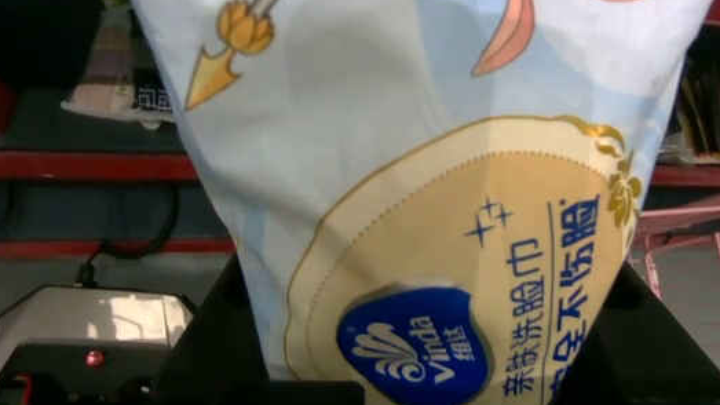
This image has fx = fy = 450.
The z-distance from the camera to pixel [207, 252] is 41 inches.
Along the camera's viewing axis, pixel [178, 307] is 35 inches out.
A string stretched from pixel [178, 223] to pixel [97, 362] would measure 12 inches.
The distance between the lens and pixel [697, 168] is 31 inches.
Pixel [178, 223] sits 40 inches from the camera.
In camera coordinates, pixel [97, 362] has a depth of 34 inches.
